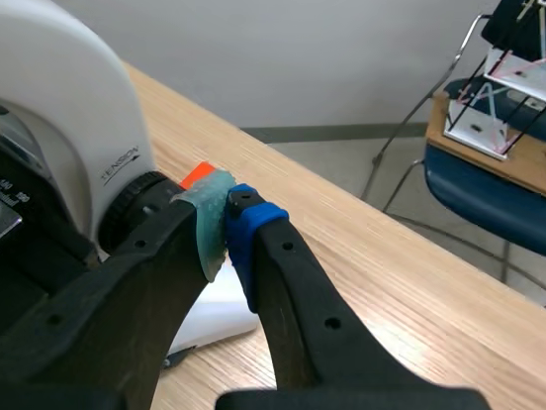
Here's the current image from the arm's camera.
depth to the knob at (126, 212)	20 centimetres
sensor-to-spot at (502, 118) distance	102 centimetres
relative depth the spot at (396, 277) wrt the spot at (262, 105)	-88 centimetres
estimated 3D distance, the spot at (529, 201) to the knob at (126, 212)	97 centimetres
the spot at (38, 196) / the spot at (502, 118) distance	113 centimetres
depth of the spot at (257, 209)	11 centimetres
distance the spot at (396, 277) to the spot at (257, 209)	31 centimetres
